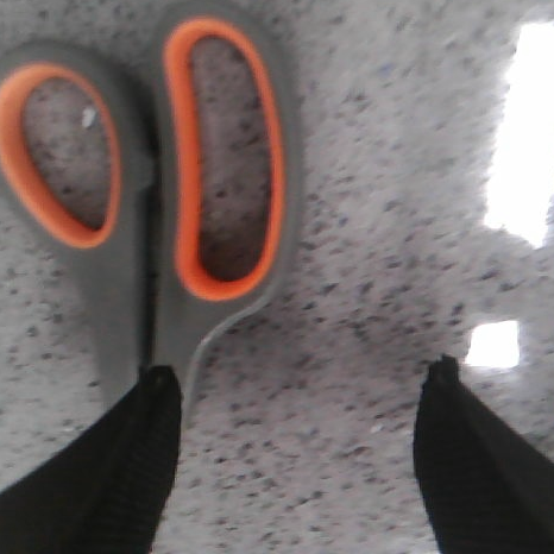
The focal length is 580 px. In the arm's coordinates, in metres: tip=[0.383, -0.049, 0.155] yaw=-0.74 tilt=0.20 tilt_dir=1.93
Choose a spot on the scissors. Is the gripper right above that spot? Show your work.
Scissors: pixel (156, 307)
Where the gripper would land: (322, 339)
Error right in the image ≈ -0.041 m
Error up in the image ≈ 0.008 m
Image right, in the arm's axes = (cos(yaw), sin(yaw)) = (cos(-0.74), sin(-0.74)) = (0.738, -0.674)
Image up, in the arm's axes = (-sin(yaw), cos(yaw)) = (0.674, 0.738)
Move = error right × image right + error up × image up = -0.041 × (0.738, -0.674) + 0.008 × (0.674, 0.738) = (-0.025, 0.034) m
Goal = tip + move = (0.383, -0.049) + (-0.025, 0.034) = (0.358, -0.015) m
Distance to move = √((-0.025)² + 0.034²) = 0.042 m
Lined up (within 0.02 m)? 0.042 ≥ 0.02, so no
